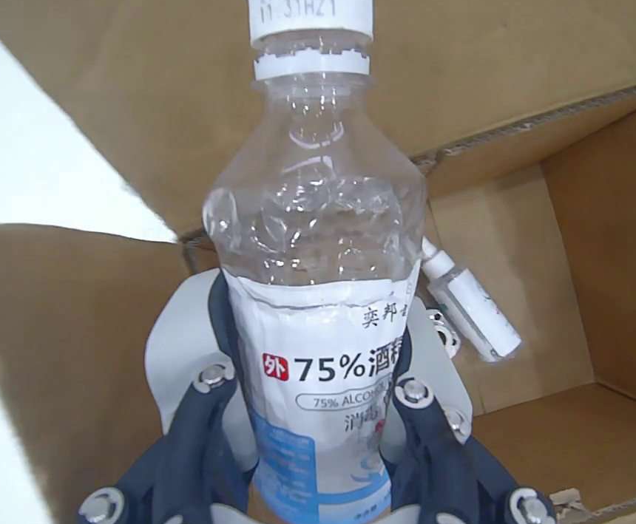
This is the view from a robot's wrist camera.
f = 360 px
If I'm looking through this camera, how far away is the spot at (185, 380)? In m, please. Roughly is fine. 0.09
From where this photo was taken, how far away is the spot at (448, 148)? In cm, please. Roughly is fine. 20
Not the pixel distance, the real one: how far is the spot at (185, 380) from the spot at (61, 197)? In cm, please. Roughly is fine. 38
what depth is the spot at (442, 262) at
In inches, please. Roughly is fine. 13
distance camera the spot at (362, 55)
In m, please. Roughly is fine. 0.09
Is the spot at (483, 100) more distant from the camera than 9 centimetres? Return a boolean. true
